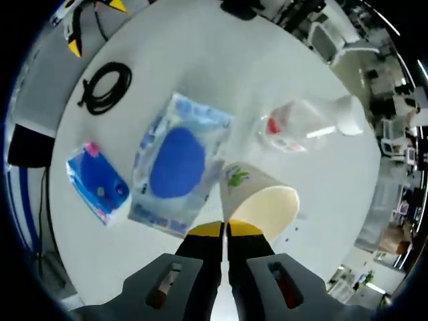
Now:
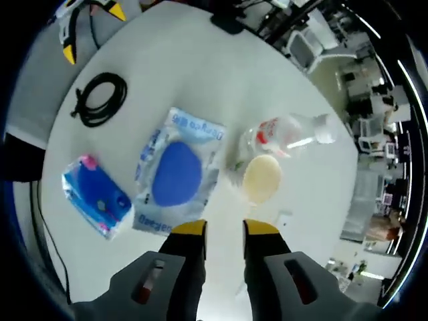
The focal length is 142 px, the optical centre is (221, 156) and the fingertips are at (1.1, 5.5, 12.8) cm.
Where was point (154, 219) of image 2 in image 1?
[150, 210]
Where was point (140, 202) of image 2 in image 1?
[138, 191]
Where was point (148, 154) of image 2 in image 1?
[148, 141]
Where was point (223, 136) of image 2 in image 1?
[230, 124]
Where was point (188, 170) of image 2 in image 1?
[190, 159]
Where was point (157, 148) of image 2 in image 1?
[157, 135]
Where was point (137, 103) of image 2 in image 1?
[141, 92]
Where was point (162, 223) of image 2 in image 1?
[158, 216]
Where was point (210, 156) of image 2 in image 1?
[215, 145]
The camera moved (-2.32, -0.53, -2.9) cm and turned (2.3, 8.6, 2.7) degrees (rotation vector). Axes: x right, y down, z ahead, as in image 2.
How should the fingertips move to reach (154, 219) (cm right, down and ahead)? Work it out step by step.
Match in image 1: (150, 210)
Lens distortion: large, but it mostly cancels out here
With the camera's turn undone = (150, 210) rotated by (-2.3, -8.6, -2.7) degrees = (123, 226)
Shift in x = 123 - 154 = -31 px
Pixels from centre = 123 - 221 = -98 px
Depth = (focal length · move right - pixels from centre · move ahead) / shift = (142 · (-2.32) - (-98) · (-2.9)) / (-31) = (-329.44 - 284.2) / (-31) = -613.64 / (-31) = 19.8 cm
Right of the camera ≈ -11.1 cm
Down from the camera ≈ 10.3 cm
Offset = (right, down, depth) - fingertips = (-11.1, 10.3, 19.8) - (1.1, 5.5, 12.8) = (-12.2, 4.8, 7.0) cm
Between the fingers? no
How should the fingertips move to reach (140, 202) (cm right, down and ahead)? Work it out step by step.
Match in image 1: (138, 191)
Lens distortion: large, but it mostly cancels out here
With the camera's turn undone = (138, 191) rotated by (-2.3, -8.6, -2.7) degrees = (107, 206)
Shift in x = 107 - 140 = -33 px
Pixels from centre = 107 - 221 = -114 px
Depth = (focal length · move right - pixels from centre · move ahead) / shift = (142 · (-2.32) - (-114) · (-2.9)) / (-33) = (-329.44 - 330.6) / (-33) = -660.04 / (-33) = 20.0 cm
Right of the camera ≈ -13.5 cm
Down from the camera ≈ 7.6 cm
Offset = (right, down, depth) - fingertips = (-13.5, 7.6, 20.0) - (1.1, 5.5, 12.8) = (-14.6, 2.1, 7.2) cm
Between the fingers? no
